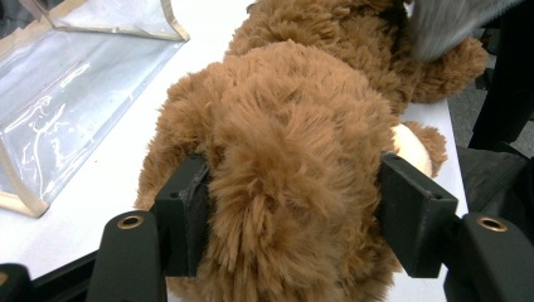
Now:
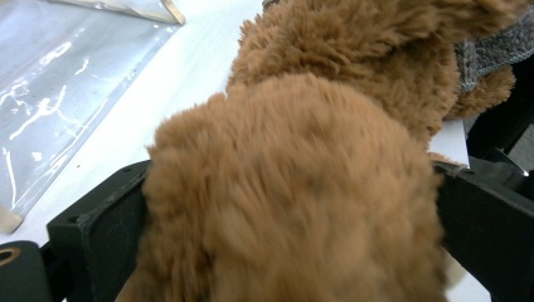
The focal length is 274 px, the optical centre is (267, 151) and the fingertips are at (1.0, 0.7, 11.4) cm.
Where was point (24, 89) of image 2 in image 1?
[51, 103]
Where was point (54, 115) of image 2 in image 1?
[76, 121]
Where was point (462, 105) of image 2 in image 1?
[441, 79]
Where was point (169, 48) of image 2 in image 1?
[175, 61]
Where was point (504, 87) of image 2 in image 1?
[476, 59]
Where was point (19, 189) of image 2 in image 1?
[45, 181]
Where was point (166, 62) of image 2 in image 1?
[173, 72]
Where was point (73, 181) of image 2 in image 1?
[91, 174]
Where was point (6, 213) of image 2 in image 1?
[36, 199]
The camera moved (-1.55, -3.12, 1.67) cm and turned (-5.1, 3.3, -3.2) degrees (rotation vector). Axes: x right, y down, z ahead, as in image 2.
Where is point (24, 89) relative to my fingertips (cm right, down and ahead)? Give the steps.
In image 1: (51, 103)
Lens distortion: small
Corrected for the turn = (51, 103) rotated by (5.1, -3.3, 3.2) degrees = (23, 61)
Parallax in y = 61 - 89 = -28 px
Pixels from centre = 61 - 151 = -90 px
Depth = (focal length * move down - pixels from centre * move ahead) / parallax = (274 * (-3.12) - (-90) * 1.67) / (-28) = (-854.88 - (-150.3)) / (-28) = -704.58 / (-28) = 25.2 cm
Right of the camera ~ -22.5 cm
Down from the camera ~ -5.7 cm
From the fingertips = (right, down, depth) - fingertips = (-22.5, -5.7, 25.2) - (1.0, 0.7, 11.4) = (-23.5, -6.4, 13.8) cm
Between the fingers? no
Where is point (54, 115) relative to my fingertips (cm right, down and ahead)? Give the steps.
In image 1: (76, 121)
Lens distortion: small
Corrected for the turn = (76, 121) rotated by (5.1, -3.3, 3.2) degrees = (51, 82)
Parallax in y = 82 - 115 = -33 px
Pixels from centre = 82 - 151 = -69 px
Depth = (focal length * move down - pixels from centre * move ahead) / parallax = (274 * (-3.12) - (-69) * 1.67) / (-33) = (-854.88 - (-115.23)) / (-33) = -739.65 / (-33) = 22.4 cm
Right of the camera = (x - centre x) * depth / focal length = (54 - 267) * 22.4 / 274 = -17.4 cm
Down from the camera = (y - centre y) * depth / focal length = (115 - 151) * 22.4 / 274 = -2.9 cm
From the fingertips = (right, down, depth) - fingertips = (-17.4, -2.9, 22.4) - (1.0, 0.7, 11.4) = (-18.4, -3.6, 11.0) cm
Between the fingers? no
